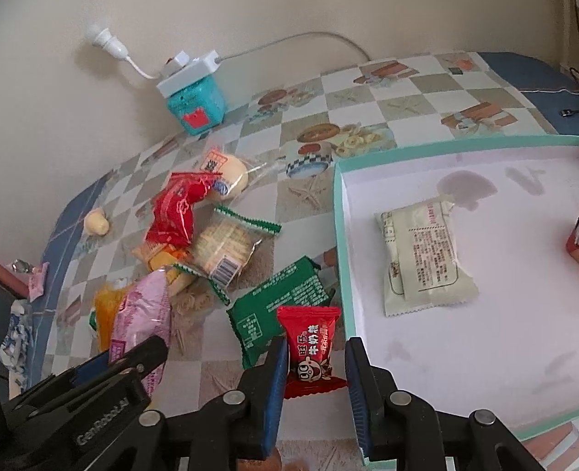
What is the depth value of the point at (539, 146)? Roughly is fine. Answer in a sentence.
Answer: The point at (539, 146) is at a depth of 19 cm.
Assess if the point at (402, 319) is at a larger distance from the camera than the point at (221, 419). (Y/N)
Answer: Y
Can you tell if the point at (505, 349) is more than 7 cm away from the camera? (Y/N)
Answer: Y
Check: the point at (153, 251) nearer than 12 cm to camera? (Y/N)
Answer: N
